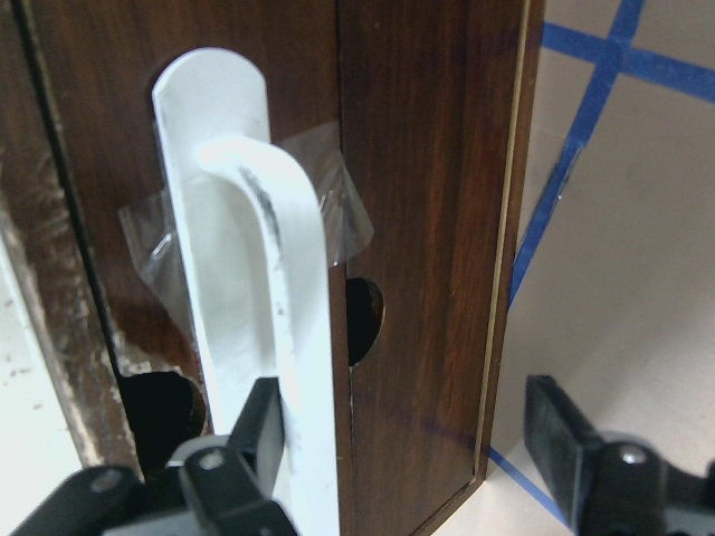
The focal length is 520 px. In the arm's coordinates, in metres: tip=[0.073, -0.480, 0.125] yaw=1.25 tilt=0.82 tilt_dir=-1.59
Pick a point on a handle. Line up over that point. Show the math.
Handle: pixel (240, 225)
Going straight down, the gripper lands at: (594, 268)
Error right in the picture ≈ -0.032 m
Error up in the picture ≈ 0.055 m
Picture right, in the arm's axes = (cos(yaw), sin(yaw)) = (cos(1.25), sin(1.25)) = (0.315, 0.949)
Picture up, in the arm's axes = (-sin(yaw), cos(yaw)) = (-0.949, 0.315)
Move = error right × picture right + error up × picture up = -0.032 × (0.315, 0.949) + 0.055 × (-0.949, 0.315) = (-0.062, -0.013) m
Goal = tip + move = (0.073, -0.480) + (-0.062, -0.013) = (0.011, -0.493) m
Distance to move = √((-0.062)² + (-0.013)²) = 0.063 m
Lined up to begin with (within 0.02 m)? 0.063 ≥ 0.02, so no
